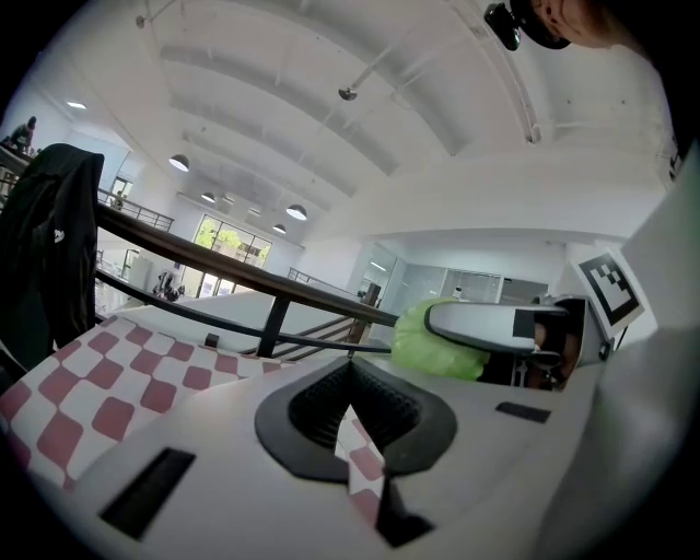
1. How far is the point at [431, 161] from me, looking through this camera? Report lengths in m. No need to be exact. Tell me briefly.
The camera sees the point at [431, 161] at a depth of 2.50 m.
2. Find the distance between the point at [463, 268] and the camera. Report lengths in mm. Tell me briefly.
Along the camera's viewing axis, the point at [463, 268] is 3246 mm out.
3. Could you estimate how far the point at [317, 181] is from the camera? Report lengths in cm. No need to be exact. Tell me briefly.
The range from the camera to the point at [317, 181] is 422 cm.
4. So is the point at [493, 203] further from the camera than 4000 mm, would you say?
no
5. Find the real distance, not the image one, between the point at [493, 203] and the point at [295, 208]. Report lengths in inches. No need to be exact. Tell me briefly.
Measured point to point, the point at [493, 203] and the point at [295, 208] are 149 in apart.
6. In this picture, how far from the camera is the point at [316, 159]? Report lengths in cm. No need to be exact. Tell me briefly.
The z-distance from the camera to the point at [316, 159] is 355 cm.
